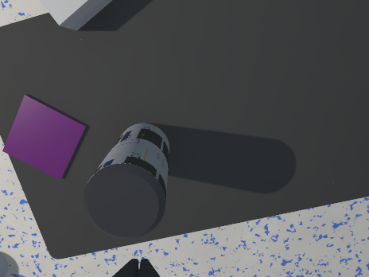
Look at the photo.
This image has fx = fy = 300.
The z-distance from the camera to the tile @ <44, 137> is 30 centimeters.
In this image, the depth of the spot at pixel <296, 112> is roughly 31 centimeters.
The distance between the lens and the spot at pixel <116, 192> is 18 centimeters.
